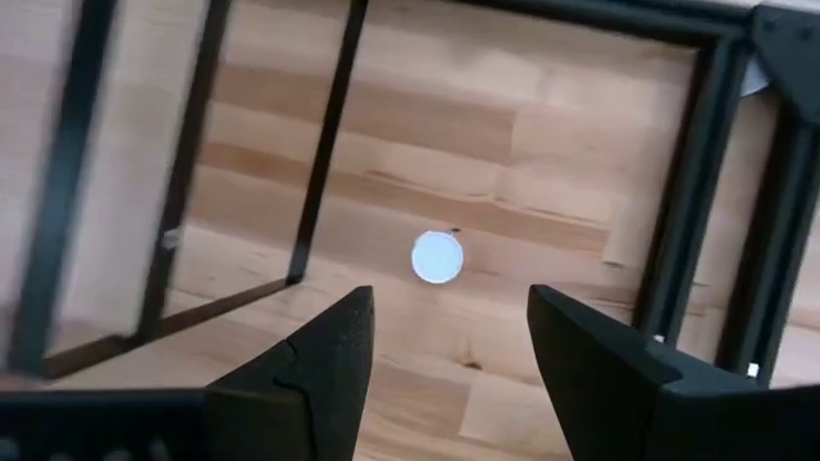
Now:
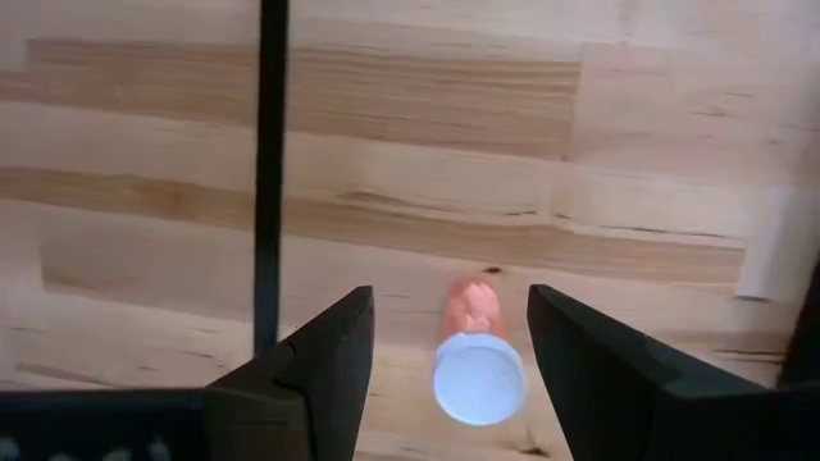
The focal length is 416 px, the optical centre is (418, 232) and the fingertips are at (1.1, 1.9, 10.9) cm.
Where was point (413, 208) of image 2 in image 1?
[410, 184]
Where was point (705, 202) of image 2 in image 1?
[584, 200]
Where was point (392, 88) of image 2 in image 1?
[406, 111]
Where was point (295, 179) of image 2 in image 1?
[339, 159]
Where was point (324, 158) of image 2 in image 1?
[359, 148]
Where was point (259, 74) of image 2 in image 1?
[330, 94]
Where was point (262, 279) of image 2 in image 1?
[304, 223]
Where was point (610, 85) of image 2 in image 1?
[531, 125]
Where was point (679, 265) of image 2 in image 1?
[570, 238]
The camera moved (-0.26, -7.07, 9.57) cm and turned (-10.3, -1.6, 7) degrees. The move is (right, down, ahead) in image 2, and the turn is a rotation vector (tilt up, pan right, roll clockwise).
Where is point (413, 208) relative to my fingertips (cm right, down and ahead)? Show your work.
Match in image 1: (410, 184)
Lens distortion: small
Corrected for the turn = (410, 184) rotated by (10.3, 1.6, -7) degrees = (411, 107)
Disparity in y = 107 - 208 = -101 px
Pixels from centre = 107 - 232 = -125 px
Depth = (focal length * move down - pixels from centre * move ahead) / disparity = (416 * (-7.07) - (-125) * 9.57) / (-101) = (-2941.12 - (-1196.25)) / (-101) = -1744.87 / (-101) = 17.3 cm
Right of the camera = (x - centre x) * depth / focal length = (413 - 418) * 17.3 / 416 = -0.2 cm
Down from the camera = (y - centre y) * depth / focal length = (208 - 232) * 17.3 / 416 = -1.0 cm
From the fingertips = (right, down, depth) - fingertips = (-0.2, -1.0, 17.3) - (1.1, 1.9, 10.9) = (-1.3, -2.9, 6.4) cm
Between the fingers? no
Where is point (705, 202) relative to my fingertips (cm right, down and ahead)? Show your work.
Match in image 1: (584, 200)
Lens distortion: small
Corrected for the turn = (584, 200) rotated by (10.3, 1.6, -7) degrees = (594, 100)
Disparity in x = 594 - 705 = -111 px
Pixels from centre = 594 - 418 = 176 px
Depth = (focal length * move right - pixels from centre * move ahead) / disparity = (416 * (-0.26) - 176 * 9.57) / (-111) = (-108.16 - 1684.32) / (-111) = -1792.48 / (-111) = 16.1 cm
Right of the camera = (x - centre x) * depth / focal length = (705 - 418) * 16.1 / 416 = 11.1 cm
Down from the camera = (y - centre y) * depth / focal length = (202 - 232) * 16.1 / 416 = -1.2 cm
From the fingertips = (right, down, depth) - fingertips = (11.1, -1.2, 16.1) - (1.1, 1.9, 10.9) = (10.0, -3.1, 5.2) cm
Between the fingers? no
